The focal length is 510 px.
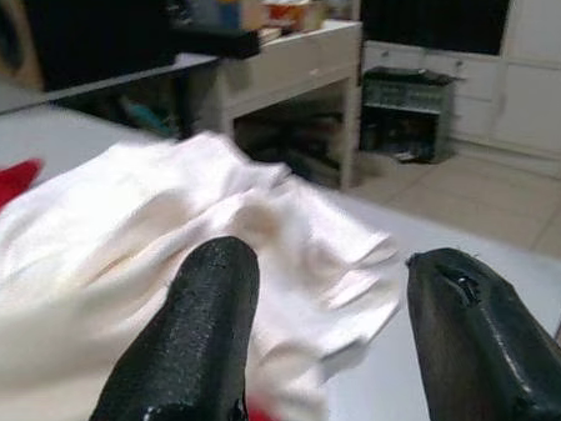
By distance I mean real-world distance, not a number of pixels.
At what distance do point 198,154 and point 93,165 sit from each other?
0.276ft

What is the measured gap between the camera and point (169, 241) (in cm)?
22.4

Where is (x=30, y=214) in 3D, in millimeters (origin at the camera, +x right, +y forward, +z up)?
(-143, 295, -2)

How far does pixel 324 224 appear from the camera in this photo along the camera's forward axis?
0.395 metres

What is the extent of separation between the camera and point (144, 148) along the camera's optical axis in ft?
1.355

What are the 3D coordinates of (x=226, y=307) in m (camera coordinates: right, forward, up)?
(-0.008, 0.072, -0.014)

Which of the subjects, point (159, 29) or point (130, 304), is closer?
point (130, 304)

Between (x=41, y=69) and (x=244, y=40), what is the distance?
35.8 centimetres

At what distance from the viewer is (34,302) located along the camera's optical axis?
17.0 centimetres

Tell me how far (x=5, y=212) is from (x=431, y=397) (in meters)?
0.275

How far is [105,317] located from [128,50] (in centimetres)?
77.8

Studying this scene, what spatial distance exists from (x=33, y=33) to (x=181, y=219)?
2.162ft

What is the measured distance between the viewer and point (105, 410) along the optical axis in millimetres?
63

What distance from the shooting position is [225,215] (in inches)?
12.39

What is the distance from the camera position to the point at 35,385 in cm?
16.8

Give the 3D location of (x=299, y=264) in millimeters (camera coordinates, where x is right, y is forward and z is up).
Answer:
(12, 325, -35)

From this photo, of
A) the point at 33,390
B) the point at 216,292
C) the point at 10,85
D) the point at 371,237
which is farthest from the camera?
the point at 10,85

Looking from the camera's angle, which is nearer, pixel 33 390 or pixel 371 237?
pixel 33 390

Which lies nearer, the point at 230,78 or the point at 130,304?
the point at 130,304

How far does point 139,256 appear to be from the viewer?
20.9 centimetres

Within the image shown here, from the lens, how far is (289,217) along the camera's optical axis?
0.332 meters

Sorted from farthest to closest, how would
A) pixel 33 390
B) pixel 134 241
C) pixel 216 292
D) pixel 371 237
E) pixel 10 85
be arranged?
pixel 10 85 > pixel 371 237 > pixel 134 241 > pixel 33 390 > pixel 216 292

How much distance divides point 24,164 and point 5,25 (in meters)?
0.455
